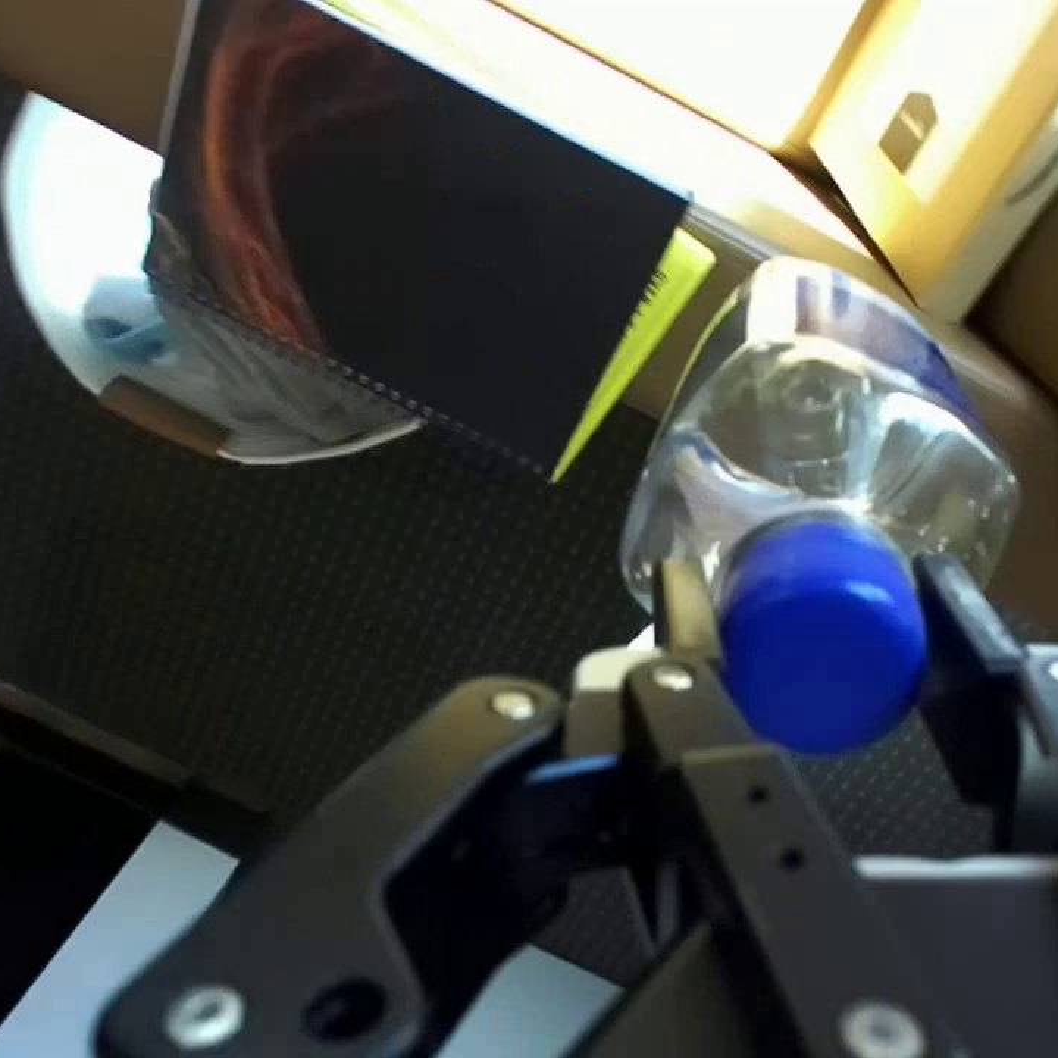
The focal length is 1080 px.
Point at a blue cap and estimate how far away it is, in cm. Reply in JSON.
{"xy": [823, 663], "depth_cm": 16.1}
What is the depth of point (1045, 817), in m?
0.124
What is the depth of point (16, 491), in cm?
142.6
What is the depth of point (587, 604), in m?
1.367
